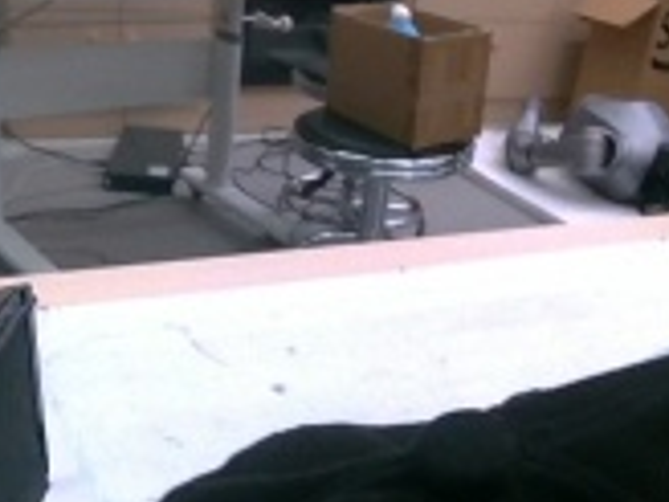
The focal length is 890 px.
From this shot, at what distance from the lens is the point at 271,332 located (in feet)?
1.377

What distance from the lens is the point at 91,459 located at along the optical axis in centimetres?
31.8

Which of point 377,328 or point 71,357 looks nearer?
point 71,357

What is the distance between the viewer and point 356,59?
1517 millimetres

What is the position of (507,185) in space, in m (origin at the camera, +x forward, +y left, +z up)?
(2.594, -0.492, 0.184)

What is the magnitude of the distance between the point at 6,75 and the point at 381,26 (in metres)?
0.835

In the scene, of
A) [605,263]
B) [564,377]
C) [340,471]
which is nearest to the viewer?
[340,471]

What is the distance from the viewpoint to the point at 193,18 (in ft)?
8.212

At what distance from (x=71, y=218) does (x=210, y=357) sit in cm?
181.7

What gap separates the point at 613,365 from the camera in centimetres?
43.4

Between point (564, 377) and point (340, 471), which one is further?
point (564, 377)

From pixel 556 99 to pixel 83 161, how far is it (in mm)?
1798

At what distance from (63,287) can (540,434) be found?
0.342m

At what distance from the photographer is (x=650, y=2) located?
10.070 feet

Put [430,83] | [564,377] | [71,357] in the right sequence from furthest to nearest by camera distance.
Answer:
[430,83] > [564,377] > [71,357]

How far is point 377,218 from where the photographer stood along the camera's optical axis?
162.4 cm

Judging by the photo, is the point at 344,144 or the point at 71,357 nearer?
the point at 71,357

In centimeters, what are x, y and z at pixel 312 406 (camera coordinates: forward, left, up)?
(36.9, 1.0, -6.5)

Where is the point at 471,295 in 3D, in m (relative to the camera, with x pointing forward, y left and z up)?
(0.485, -0.073, -0.025)

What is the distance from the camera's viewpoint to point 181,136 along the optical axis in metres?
2.550

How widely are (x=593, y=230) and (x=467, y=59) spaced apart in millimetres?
893

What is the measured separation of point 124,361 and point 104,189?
6.555ft

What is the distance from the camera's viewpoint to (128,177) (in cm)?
231.0
